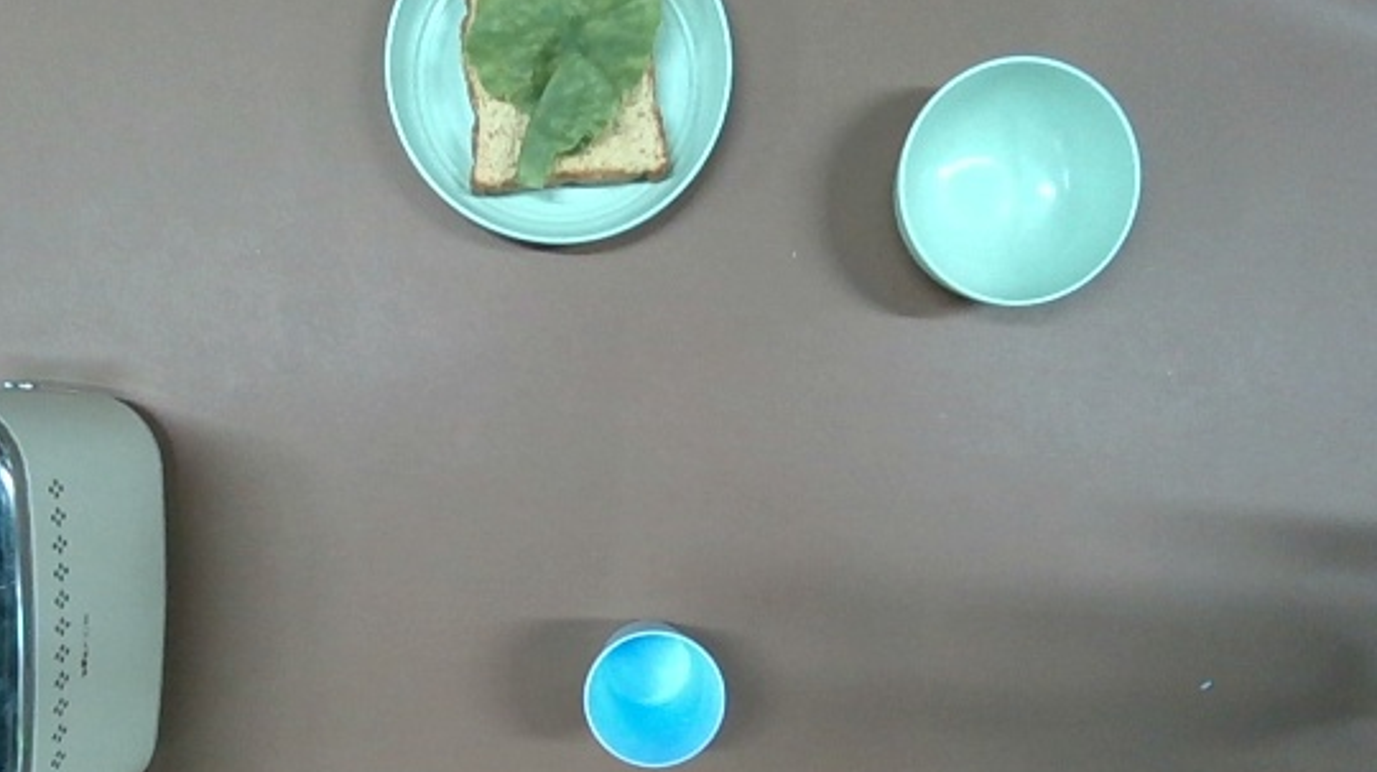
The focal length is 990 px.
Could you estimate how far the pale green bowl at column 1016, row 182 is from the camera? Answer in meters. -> The depth is 0.581 meters.
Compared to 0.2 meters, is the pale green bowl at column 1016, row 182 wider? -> nope
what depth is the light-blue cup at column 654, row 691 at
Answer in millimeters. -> 611 millimeters, roughly.
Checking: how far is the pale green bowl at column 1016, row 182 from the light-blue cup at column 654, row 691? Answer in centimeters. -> Roughly 37.4 centimeters in a straight line.
